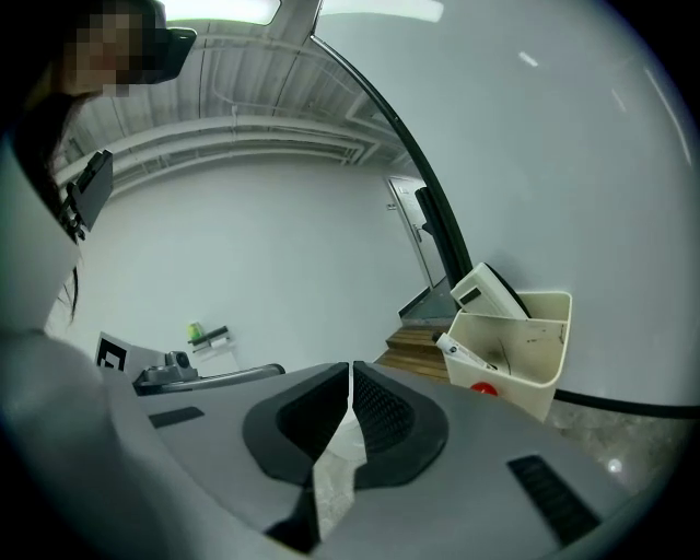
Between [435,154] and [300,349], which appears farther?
[300,349]

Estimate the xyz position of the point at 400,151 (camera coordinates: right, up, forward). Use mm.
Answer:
(827, 2111, 2259)

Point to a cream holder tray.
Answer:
(511, 353)

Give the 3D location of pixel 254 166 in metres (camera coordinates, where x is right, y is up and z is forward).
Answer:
(-0.944, 1.111, 1.305)

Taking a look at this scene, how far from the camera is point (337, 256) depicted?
1647 millimetres

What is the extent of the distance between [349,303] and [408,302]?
0.949m

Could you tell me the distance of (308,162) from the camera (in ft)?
5.492

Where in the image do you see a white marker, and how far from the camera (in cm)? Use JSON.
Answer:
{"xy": [465, 356], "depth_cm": 14.6}

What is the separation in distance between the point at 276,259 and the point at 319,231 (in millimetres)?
530

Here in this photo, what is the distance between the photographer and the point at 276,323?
121.0 cm

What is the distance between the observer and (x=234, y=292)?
1.081 meters

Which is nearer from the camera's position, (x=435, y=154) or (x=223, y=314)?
(x=435, y=154)

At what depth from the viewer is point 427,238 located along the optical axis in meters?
2.744

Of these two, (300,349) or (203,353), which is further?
(300,349)

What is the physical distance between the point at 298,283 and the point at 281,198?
838 mm

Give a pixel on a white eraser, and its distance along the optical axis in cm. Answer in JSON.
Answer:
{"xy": [492, 294], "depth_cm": 14.6}

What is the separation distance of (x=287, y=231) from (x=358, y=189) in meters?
1.194

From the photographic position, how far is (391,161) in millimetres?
2542

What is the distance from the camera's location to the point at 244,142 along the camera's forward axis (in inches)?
43.85

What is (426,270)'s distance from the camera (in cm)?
252.8
